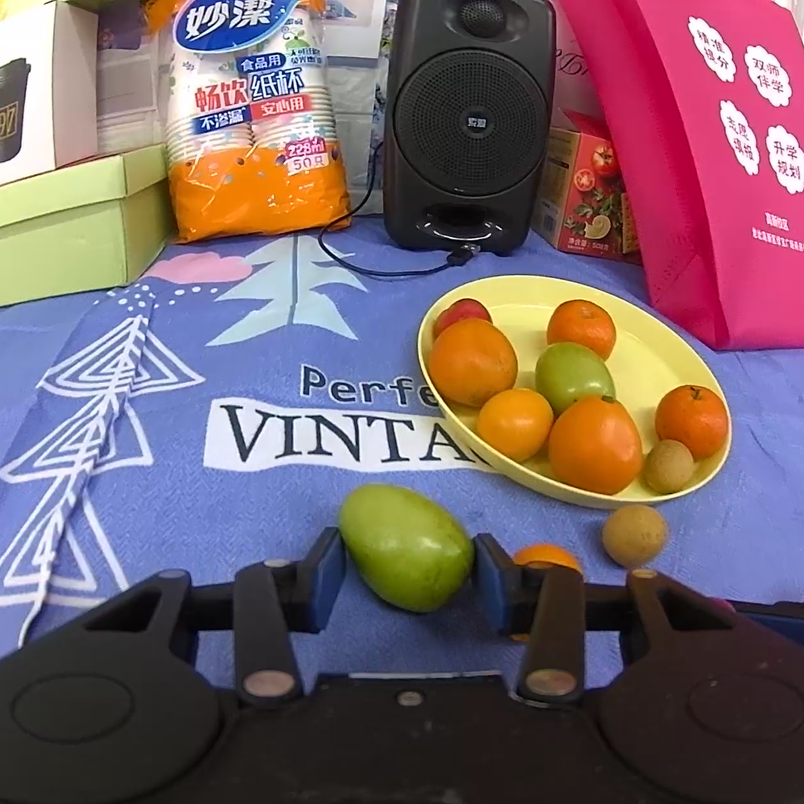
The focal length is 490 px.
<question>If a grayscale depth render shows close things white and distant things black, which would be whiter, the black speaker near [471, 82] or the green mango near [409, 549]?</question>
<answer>the green mango</answer>
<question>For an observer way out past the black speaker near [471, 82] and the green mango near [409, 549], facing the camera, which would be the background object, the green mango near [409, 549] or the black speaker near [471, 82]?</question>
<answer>the green mango</answer>
